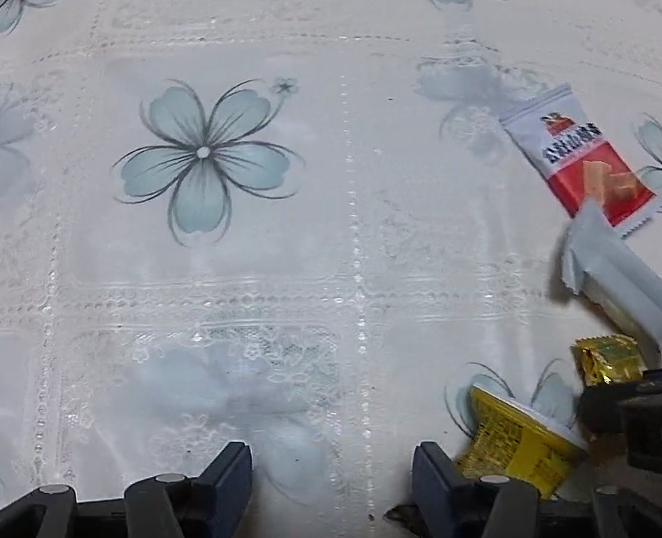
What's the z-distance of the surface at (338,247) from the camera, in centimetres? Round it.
About 21 centimetres
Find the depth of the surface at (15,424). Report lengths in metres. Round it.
About 0.18 metres
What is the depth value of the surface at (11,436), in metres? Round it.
About 0.17 metres
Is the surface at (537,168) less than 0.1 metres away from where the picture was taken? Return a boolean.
False
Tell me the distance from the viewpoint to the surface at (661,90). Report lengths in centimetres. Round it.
About 26 centimetres
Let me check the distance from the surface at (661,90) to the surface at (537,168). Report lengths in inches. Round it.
About 5 inches
